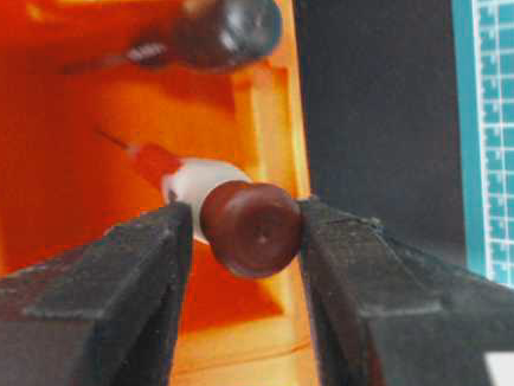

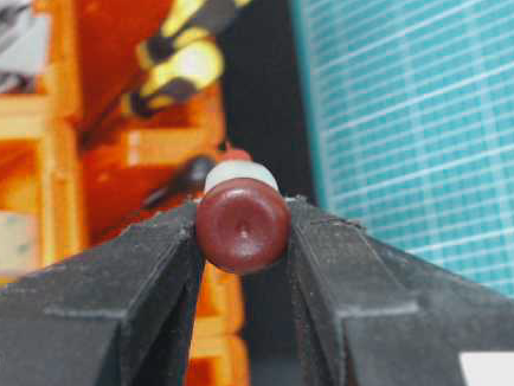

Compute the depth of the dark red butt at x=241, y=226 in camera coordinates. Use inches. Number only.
5.5
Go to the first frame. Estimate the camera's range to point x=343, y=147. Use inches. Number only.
15.1
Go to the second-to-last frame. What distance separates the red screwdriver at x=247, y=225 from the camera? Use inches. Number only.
5.5
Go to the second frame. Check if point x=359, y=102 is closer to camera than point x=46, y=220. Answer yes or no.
no
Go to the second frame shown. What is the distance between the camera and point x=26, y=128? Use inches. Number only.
13.7
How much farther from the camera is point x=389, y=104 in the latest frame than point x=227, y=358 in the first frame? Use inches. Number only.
12.8
